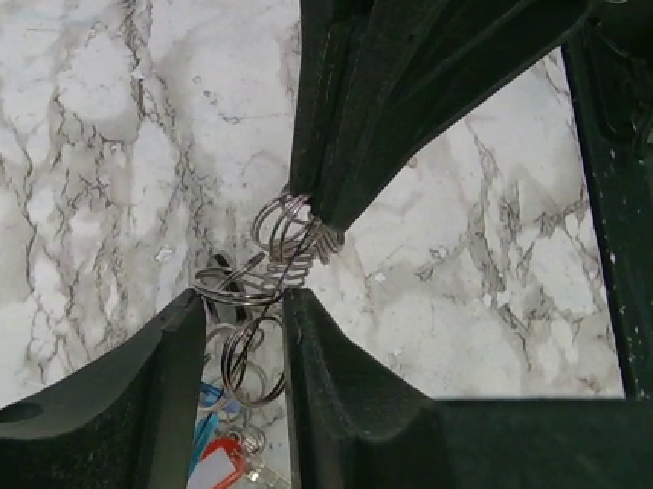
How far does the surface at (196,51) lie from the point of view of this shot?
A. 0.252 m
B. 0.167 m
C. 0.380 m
C.

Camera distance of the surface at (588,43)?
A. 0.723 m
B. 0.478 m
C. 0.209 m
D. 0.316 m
B.

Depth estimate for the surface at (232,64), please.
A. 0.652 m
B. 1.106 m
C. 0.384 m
C.

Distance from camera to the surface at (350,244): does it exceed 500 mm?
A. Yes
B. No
B.

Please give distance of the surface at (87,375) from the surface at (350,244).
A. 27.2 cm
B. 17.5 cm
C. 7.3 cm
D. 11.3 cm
A.

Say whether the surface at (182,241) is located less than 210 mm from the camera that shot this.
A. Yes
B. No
B.

